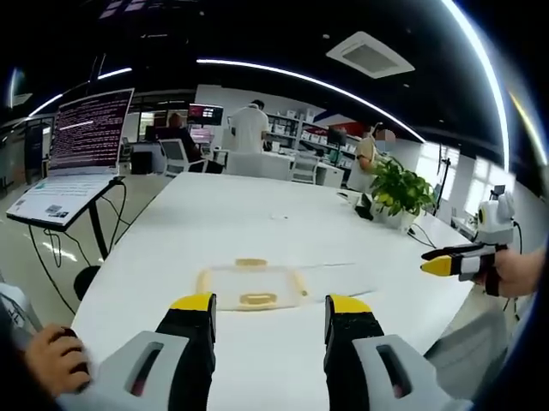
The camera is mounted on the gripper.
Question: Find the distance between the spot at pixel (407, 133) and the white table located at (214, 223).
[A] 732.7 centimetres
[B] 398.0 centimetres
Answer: A

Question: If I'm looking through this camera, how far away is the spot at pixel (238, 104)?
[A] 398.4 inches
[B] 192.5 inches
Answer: B

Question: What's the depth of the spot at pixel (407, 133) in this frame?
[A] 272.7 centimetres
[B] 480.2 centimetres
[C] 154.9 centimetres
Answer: B

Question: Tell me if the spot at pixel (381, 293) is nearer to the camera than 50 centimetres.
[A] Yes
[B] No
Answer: A

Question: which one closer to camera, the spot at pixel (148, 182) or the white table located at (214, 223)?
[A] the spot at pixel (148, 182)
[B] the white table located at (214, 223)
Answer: B

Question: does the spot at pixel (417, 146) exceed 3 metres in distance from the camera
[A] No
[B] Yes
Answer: B

